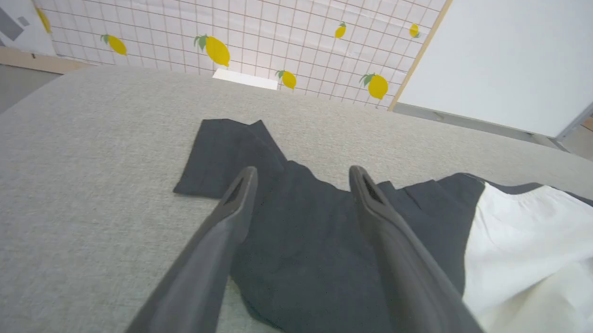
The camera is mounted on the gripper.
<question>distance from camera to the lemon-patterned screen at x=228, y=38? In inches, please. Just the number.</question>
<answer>29.9</answer>
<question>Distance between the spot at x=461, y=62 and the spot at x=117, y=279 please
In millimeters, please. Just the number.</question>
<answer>1307</answer>
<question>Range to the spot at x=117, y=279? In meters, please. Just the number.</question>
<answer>0.143</answer>
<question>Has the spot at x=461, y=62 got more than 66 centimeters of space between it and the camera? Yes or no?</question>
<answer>yes</answer>
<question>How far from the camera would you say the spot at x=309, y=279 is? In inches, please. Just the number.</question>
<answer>6.6</answer>
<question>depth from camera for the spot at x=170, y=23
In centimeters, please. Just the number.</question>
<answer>72.3</answer>
